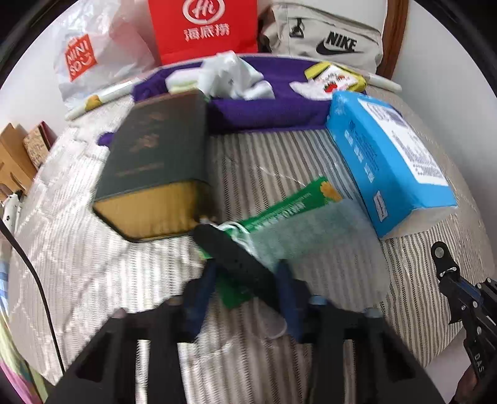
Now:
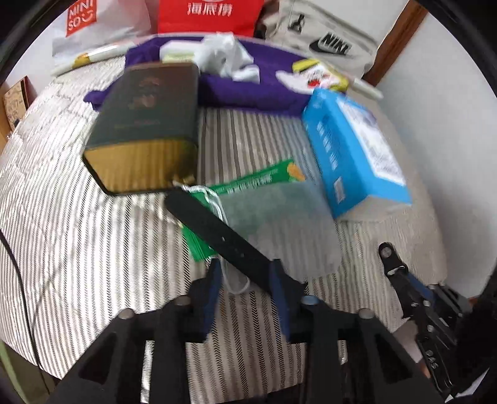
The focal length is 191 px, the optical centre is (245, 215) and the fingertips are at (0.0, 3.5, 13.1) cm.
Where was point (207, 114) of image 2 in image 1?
[225, 142]
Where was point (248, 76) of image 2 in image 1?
[260, 93]
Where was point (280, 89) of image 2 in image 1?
[297, 101]
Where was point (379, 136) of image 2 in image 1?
[411, 133]
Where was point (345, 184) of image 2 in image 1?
[385, 197]
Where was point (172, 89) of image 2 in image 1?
[176, 124]
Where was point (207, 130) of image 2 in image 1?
[226, 160]
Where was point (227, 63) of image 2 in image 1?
[235, 83]
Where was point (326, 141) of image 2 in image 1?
[358, 150]
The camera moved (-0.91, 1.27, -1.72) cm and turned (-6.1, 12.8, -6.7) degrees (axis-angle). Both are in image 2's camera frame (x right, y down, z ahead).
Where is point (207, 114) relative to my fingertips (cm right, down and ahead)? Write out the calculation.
In image 1: (225, 142)
Lens distortion: too large to triangulate
Depth by eye ~ 19.4 cm
Right of the camera ~ -4.3 cm
Down from the camera ~ -11.6 cm
Offset = (right, down, depth) - fingertips = (-4.3, -11.6, 19.4) - (0.0, 3.5, 13.1) = (-4.3, -15.1, 6.3) cm
Between the fingers? no
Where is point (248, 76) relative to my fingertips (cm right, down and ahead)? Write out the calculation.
In image 1: (260, 93)
Lens distortion: too large to triangulate
Depth by eye ~ 18.4 cm
Right of the camera ~ 0.3 cm
Down from the camera ~ -16.6 cm
Offset = (right, down, depth) - fingertips = (0.3, -16.6, 18.4) - (0.0, 3.5, 13.1) = (0.3, -20.1, 5.3) cm
Between the fingers? no
